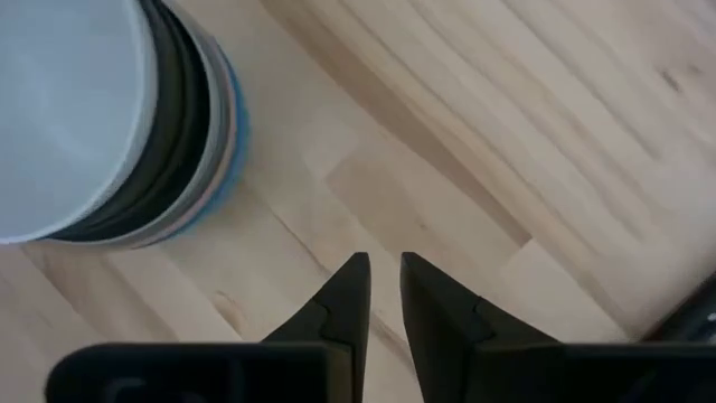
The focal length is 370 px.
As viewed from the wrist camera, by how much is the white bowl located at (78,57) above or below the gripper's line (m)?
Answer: up by 0.061
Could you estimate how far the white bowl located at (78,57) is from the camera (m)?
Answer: 0.167
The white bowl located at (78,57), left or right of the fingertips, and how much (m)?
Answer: left by 0.139
